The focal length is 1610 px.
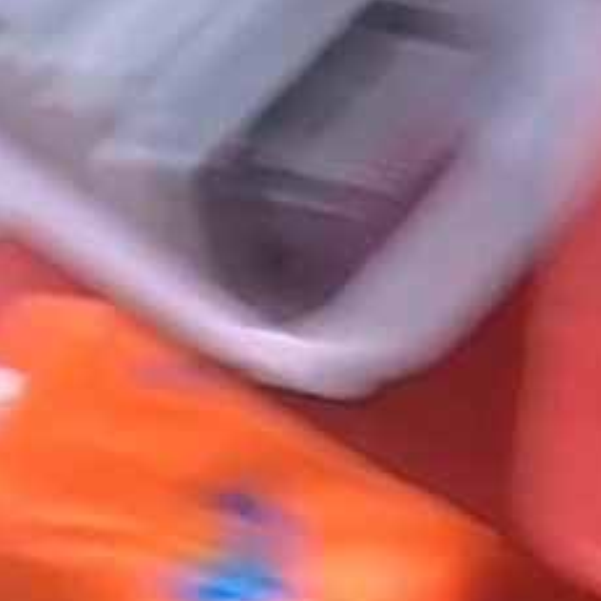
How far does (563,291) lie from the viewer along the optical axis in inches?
21.54

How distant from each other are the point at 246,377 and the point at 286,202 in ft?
0.212

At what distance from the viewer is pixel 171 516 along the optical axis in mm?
572

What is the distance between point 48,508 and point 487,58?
22.5cm

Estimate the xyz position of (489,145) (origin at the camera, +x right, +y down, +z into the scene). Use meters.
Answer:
(0.065, -0.054, 0.568)

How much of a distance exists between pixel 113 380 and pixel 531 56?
0.620ft

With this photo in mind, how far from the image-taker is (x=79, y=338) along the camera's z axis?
57.9 centimetres

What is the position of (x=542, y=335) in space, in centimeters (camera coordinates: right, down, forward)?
(8.0, 1.2, 54.3)

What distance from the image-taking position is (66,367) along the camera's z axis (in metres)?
0.577

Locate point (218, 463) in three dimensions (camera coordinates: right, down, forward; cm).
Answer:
(-2.9, 5.8, 57.5)

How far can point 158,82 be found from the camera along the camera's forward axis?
0.584 metres

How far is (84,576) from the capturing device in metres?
0.568

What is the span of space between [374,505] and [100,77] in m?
0.183

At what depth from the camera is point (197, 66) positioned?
0.588m

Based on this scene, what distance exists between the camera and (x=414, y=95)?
0.581 m

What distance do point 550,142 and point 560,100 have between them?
0.017 metres

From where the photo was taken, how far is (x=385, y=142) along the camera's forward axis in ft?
1.873

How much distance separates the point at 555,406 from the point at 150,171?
0.529ft
